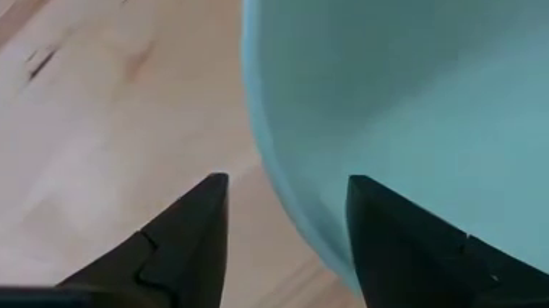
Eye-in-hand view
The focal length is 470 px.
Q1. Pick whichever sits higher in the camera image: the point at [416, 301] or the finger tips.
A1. The finger tips.

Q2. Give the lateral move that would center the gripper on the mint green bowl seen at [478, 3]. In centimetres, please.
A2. Right: 6.4cm.

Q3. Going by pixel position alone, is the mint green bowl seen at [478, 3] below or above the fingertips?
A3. Above.

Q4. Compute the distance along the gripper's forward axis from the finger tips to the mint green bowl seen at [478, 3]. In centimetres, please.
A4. Approximately 6.0cm.

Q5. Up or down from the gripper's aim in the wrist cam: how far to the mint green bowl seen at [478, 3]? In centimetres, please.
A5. Up: 3.8cm.

